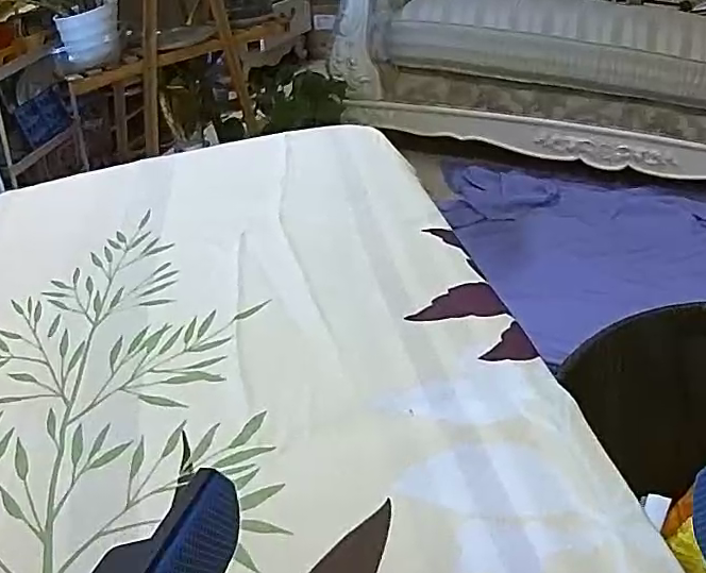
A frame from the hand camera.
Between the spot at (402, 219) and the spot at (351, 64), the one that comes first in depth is the spot at (402, 219).
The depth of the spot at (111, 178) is 19.2 inches.
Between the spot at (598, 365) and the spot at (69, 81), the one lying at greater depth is the spot at (69, 81).
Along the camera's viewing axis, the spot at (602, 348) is 15.4 inches out.
